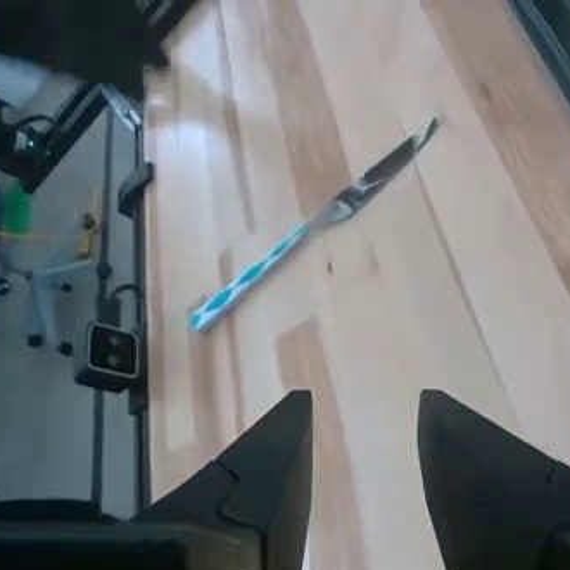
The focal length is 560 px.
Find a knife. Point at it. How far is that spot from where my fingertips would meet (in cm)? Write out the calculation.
Where the fingertips would meet: pixel (365, 409), depth ≈ 10.9 cm
Knife: pixel (356, 196), depth ≈ 36.5 cm
Forward = object depth - fingertip depth = 36.5 - 10.9 = 25.6 cm
Right of the fingertips ≈ 1.9 cm
Down from the fingertips ≈ -9.5 cm
Total distance = √(forward² + right² + down²) = √(25.6² + 1.9² + (-9.5)²) = 27.4 cm
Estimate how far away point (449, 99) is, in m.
0.338
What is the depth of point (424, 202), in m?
0.325
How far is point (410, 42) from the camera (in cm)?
37.8
